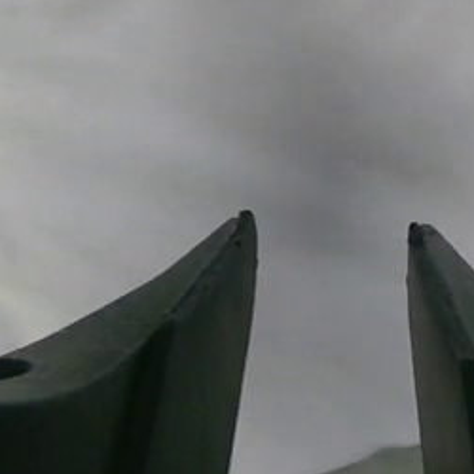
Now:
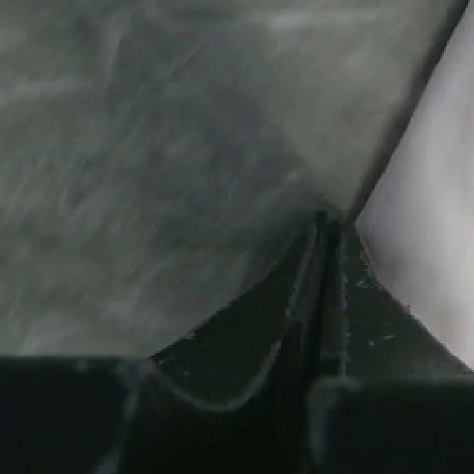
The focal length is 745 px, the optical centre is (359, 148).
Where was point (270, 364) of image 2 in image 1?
on the gripper
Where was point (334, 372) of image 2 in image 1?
on the gripper
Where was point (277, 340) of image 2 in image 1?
on the gripper
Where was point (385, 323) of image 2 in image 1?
on the gripper
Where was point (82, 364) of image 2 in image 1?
on the gripper
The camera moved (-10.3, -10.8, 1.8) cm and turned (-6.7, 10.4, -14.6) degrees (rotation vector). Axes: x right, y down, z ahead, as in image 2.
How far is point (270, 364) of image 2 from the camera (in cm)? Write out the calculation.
Same point in image 1: it moves with the camera, so can't triangulate
Depth by eye ≈ 7.7 cm
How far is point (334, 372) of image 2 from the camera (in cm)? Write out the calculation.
Same point in image 1: it moves with the camera, so can't triangulate
Depth by eye ≈ 7.9 cm
